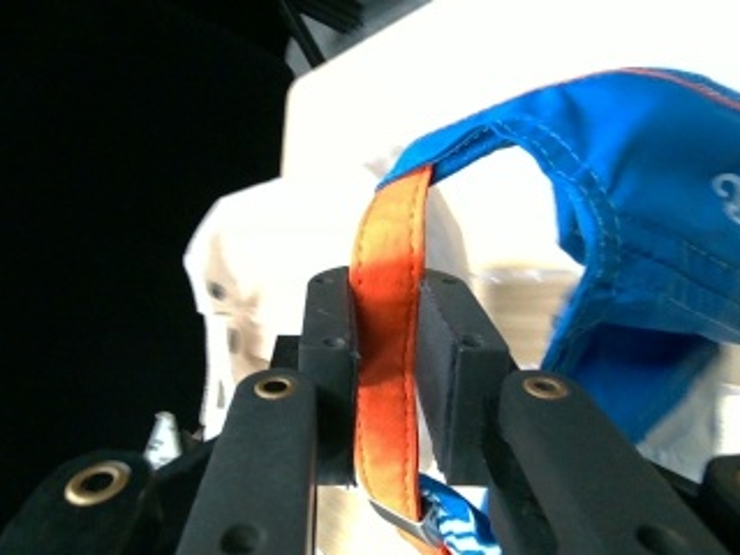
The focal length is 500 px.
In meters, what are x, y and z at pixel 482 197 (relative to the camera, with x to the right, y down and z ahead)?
(0.099, -0.071, 0.453)

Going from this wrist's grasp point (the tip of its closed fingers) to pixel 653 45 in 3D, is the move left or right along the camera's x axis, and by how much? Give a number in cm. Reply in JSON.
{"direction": "right", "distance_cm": 19.3}

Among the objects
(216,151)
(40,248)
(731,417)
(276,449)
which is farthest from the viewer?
(216,151)

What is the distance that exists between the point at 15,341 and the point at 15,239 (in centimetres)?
21.8

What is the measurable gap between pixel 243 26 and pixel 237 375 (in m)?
1.522

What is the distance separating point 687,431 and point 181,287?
117.8cm

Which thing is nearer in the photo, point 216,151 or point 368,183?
point 368,183

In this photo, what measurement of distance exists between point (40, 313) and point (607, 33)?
3.790 ft

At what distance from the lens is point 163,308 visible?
1241mm

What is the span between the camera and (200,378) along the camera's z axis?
4.235 ft

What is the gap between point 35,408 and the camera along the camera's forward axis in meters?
1.046

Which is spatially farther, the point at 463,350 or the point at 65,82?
the point at 65,82

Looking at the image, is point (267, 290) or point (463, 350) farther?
point (267, 290)

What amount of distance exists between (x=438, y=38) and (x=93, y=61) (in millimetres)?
1015

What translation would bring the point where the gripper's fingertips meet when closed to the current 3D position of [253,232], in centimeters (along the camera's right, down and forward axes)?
(-6.4, -3.0, 15.2)

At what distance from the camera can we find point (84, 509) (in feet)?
0.167

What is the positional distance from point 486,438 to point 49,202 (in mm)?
1254

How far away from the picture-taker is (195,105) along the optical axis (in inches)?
52.84

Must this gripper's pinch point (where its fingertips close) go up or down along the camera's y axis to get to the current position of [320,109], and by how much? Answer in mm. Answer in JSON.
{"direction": "up", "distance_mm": 227}

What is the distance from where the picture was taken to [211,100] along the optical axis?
4.519 feet

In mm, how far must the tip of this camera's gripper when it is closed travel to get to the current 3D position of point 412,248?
15

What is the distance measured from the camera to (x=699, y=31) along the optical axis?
0.338 m

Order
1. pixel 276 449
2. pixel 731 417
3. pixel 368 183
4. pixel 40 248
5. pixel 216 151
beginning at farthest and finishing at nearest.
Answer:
pixel 216 151, pixel 40 248, pixel 731 417, pixel 368 183, pixel 276 449

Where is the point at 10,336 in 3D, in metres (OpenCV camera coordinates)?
(-0.764, 0.125, 1.015)

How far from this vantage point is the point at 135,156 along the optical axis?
1216 millimetres

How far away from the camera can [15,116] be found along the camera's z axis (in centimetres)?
103.6

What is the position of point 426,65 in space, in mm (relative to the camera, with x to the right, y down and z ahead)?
(57, -218, 520)
